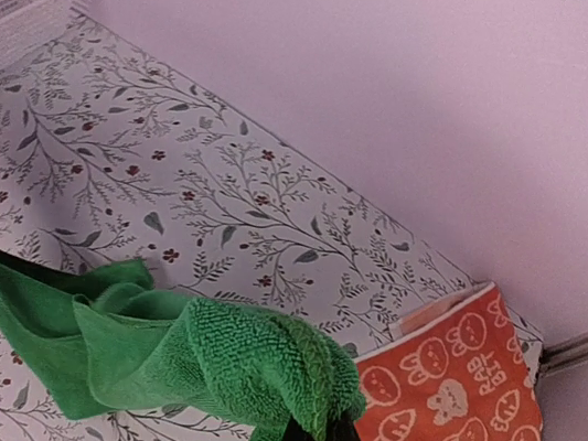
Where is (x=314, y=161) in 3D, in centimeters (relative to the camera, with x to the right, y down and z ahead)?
(2.9, -8.2, 51.9)

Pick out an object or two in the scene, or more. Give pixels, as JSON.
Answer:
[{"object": "bunched green towel", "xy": [182, 352]}]

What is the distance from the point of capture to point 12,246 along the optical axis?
342mm

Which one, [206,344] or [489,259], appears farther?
[489,259]

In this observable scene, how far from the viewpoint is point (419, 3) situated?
0.30 meters

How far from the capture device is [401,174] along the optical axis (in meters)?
0.45

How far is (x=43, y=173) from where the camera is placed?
39.7cm

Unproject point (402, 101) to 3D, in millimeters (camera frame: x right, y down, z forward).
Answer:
(117, -130, 386)

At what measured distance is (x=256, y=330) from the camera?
9.2 centimetres

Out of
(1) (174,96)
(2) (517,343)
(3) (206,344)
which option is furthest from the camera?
(1) (174,96)

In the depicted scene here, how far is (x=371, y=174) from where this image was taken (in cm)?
47.9

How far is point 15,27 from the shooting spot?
41.1 cm

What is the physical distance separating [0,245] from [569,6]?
612 millimetres

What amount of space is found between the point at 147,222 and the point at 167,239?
3.2 cm

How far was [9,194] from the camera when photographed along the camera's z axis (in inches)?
14.57

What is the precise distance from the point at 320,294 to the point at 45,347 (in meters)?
0.29

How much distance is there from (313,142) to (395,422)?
0.36 meters

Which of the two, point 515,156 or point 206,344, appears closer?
point 206,344
